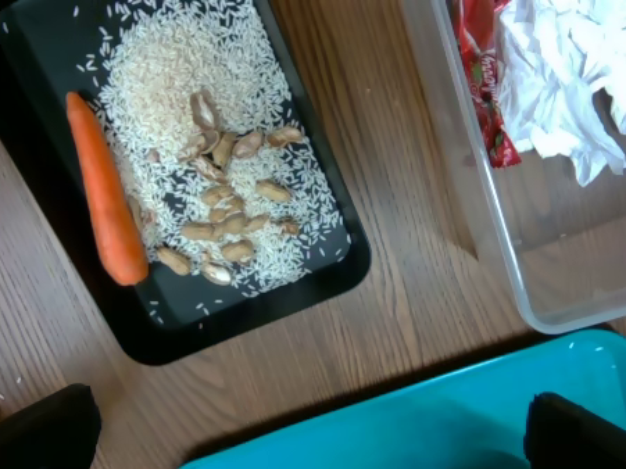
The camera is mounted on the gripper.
compared to the black tray at pixel (17,96), the red wrapper is more to the right in this shot.
The horizontal direction the black tray at pixel (17,96) must move in the image to reach the rice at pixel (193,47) is right.
For the rice versus the carrot in the camera frame, the vertical direction is up.
The horizontal direction the black tray at pixel (17,96) must move in the image to reach the carrot is right.
The way the black tray at pixel (17,96) must go, vertically in the frame, to land at the carrot is down.
Considering only the image's vertical axis, the way the red wrapper lies from the carrot is up.
